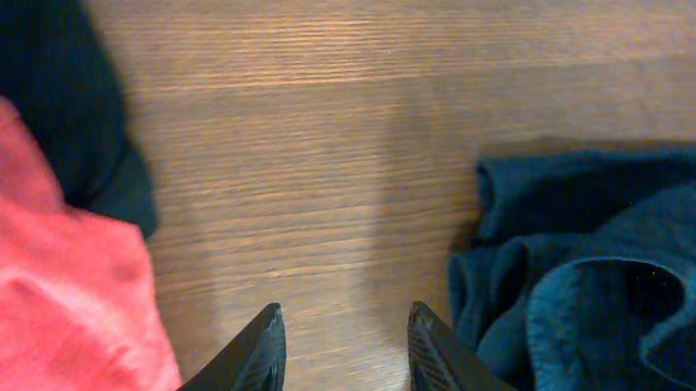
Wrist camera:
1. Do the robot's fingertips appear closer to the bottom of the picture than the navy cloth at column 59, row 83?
yes
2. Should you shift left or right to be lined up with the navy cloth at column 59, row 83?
left
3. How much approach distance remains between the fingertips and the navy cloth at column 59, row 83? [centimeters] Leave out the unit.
8.9
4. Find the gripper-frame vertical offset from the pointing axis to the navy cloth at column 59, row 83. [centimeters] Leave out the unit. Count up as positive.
4.9
